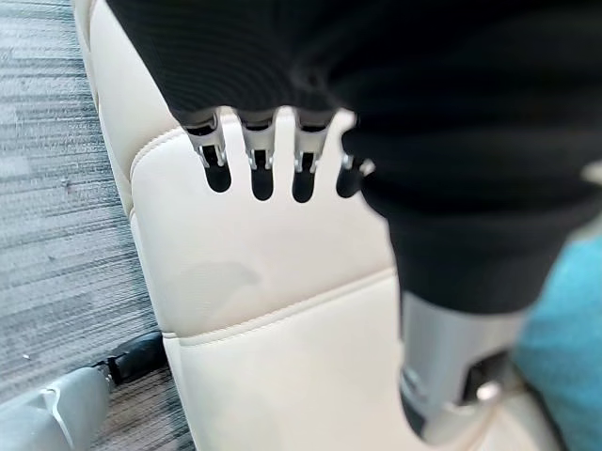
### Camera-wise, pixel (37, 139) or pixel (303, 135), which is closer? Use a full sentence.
In the comparison between pixel (37, 139) and pixel (303, 135), the closer to the camera is pixel (303, 135).

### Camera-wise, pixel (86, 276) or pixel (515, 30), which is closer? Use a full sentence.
In the comparison between pixel (86, 276) and pixel (515, 30), the closer to the camera is pixel (515, 30).

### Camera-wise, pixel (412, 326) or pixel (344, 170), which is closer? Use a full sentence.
In the comparison between pixel (412, 326) and pixel (344, 170), the closer to the camera is pixel (412, 326).

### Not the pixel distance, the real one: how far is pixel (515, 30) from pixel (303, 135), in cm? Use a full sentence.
Measured in 3D, the distance from pixel (515, 30) to pixel (303, 135) is 10.4 centimetres.

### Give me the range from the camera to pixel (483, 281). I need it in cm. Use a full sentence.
The camera sees pixel (483, 281) at a depth of 5.7 centimetres.

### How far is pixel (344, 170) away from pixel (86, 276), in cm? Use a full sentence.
The segment joining pixel (344, 170) and pixel (86, 276) has a length of 55.9 centimetres.

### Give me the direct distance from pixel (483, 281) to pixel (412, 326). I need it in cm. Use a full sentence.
The vector from pixel (483, 281) to pixel (412, 326) has a length of 2.1 centimetres.

